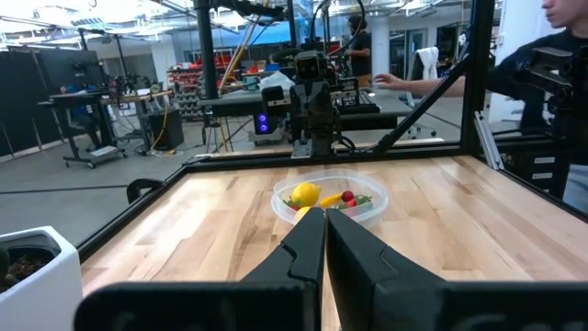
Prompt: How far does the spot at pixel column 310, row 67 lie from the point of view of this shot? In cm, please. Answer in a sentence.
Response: In camera coordinates, the spot at pixel column 310, row 67 has a depth of 56.5 centimeters.

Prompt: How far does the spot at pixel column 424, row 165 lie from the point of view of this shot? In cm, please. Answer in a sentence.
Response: In camera coordinates, the spot at pixel column 424, row 165 has a depth of 65.7 centimeters.

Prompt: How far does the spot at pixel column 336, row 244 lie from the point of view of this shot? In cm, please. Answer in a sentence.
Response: In camera coordinates, the spot at pixel column 336, row 244 has a depth of 8.3 centimeters.

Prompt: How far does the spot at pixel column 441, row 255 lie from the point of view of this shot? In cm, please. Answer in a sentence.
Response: In camera coordinates, the spot at pixel column 441, row 255 has a depth of 35.9 centimeters.

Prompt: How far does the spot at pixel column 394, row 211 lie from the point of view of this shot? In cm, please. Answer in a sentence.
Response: In camera coordinates, the spot at pixel column 394, row 211 has a depth of 48.0 centimeters.

